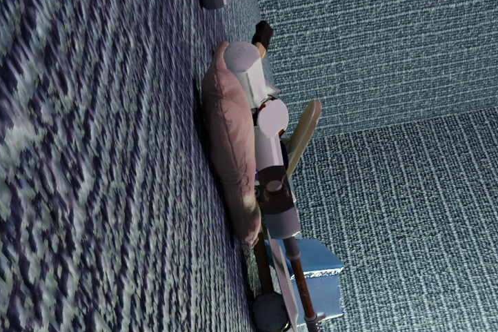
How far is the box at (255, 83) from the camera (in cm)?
108.1
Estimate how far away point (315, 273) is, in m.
1.175
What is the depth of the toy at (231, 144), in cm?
87.4
